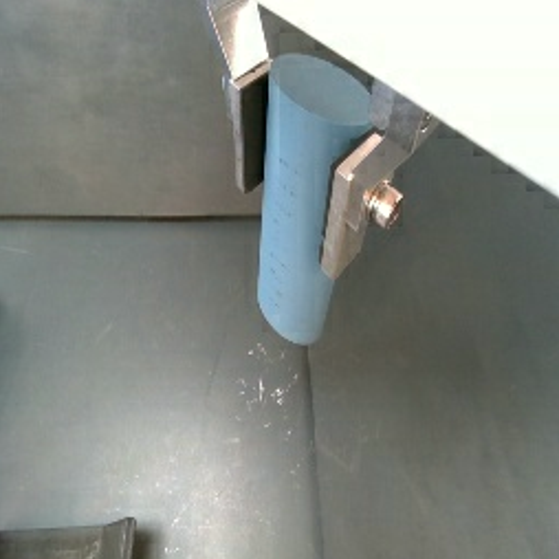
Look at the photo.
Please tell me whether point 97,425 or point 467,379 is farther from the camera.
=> point 97,425
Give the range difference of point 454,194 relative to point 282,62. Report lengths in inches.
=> 3.7 inches
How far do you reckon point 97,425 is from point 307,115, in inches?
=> 9.6 inches
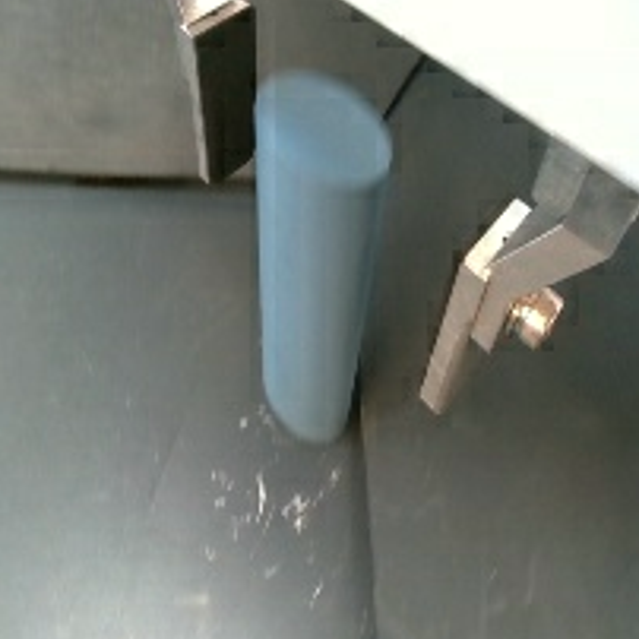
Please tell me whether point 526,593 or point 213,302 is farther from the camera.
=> point 213,302
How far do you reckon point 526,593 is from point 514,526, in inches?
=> 0.6 inches
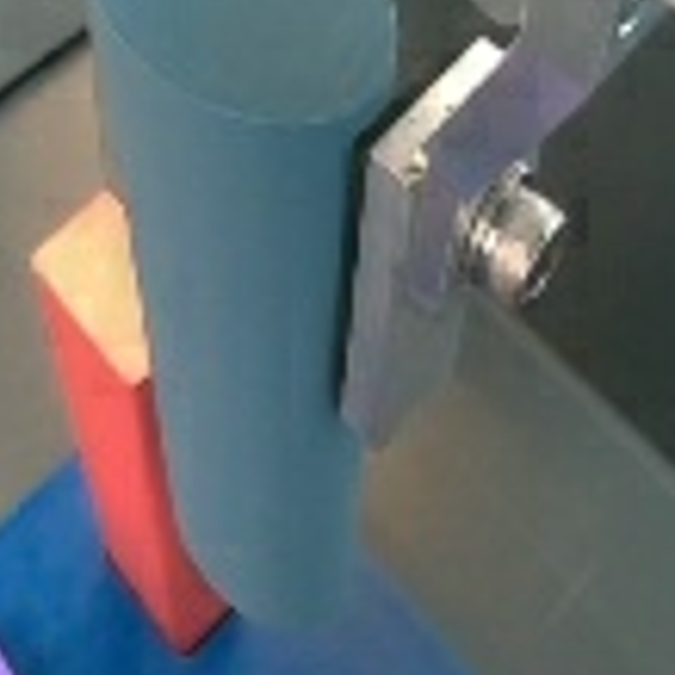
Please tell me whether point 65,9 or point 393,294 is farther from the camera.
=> point 65,9
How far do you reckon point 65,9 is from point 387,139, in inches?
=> 16.5 inches
